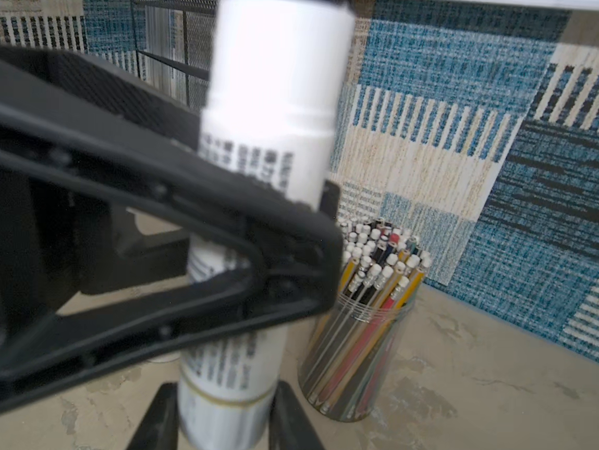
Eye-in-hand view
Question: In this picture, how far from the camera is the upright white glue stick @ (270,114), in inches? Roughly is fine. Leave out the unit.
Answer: 2

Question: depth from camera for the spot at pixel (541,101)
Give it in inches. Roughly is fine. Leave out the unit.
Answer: 19

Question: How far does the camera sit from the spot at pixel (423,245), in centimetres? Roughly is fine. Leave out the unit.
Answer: 62

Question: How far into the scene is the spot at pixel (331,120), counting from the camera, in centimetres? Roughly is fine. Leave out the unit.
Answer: 6

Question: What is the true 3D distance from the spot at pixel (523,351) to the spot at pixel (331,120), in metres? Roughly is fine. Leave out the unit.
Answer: 0.56

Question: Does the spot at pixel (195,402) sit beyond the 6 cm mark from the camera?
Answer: yes

